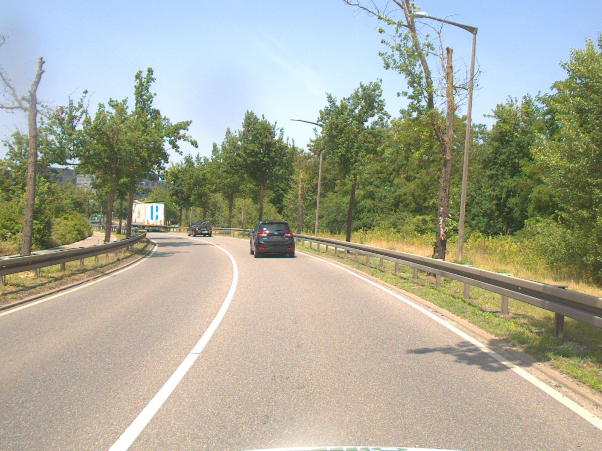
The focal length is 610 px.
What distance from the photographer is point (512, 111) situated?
3991 cm

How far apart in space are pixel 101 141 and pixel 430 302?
1838 centimetres

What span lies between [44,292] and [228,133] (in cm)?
5187

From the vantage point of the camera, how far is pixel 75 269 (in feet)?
59.2

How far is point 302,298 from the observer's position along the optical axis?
1273 cm

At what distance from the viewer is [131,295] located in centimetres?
1347

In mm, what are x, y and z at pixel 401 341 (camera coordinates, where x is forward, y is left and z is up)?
(8152, -1352, -1493)

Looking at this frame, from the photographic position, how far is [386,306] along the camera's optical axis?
1153cm

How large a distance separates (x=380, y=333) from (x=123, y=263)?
50.4ft

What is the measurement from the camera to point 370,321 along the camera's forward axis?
9.73 m

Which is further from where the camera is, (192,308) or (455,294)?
(455,294)

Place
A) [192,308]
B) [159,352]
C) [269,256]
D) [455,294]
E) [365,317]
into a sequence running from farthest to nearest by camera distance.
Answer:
[269,256], [455,294], [192,308], [365,317], [159,352]

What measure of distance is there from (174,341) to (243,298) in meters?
4.69

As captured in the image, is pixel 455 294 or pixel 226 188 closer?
pixel 455 294

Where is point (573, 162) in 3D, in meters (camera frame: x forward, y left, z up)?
(16.55, -7.58, 1.68)

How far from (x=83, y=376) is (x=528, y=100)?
1499 inches

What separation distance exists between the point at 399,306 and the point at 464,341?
3513 millimetres

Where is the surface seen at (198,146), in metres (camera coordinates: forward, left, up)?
(37.26, 6.20, 4.61)

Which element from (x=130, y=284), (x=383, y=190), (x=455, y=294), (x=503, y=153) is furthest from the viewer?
(x=383, y=190)

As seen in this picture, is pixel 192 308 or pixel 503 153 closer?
pixel 192 308

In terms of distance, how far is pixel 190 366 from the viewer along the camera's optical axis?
6.79 metres

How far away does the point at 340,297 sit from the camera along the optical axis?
1292 centimetres

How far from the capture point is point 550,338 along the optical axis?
25.1 feet
